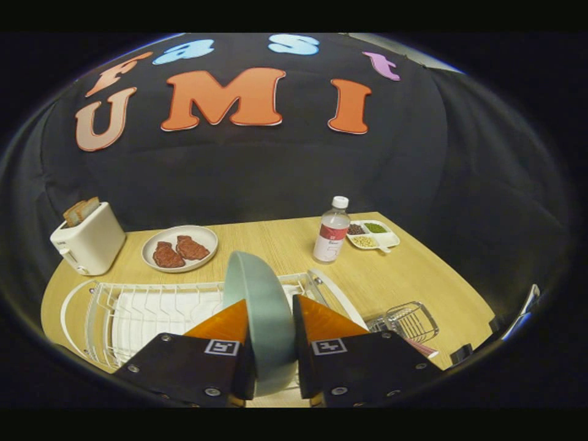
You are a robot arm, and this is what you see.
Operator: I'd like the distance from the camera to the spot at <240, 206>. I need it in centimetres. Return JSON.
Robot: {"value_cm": 60.7}
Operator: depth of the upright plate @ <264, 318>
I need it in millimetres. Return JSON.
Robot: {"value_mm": 97}
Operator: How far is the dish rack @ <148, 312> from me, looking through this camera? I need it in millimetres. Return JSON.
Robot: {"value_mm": 273}
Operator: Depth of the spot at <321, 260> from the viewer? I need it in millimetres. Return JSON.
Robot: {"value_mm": 445}
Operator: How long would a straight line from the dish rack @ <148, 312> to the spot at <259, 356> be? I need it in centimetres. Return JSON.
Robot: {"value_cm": 33.1}
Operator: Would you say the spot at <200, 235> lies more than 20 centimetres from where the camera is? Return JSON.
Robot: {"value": true}
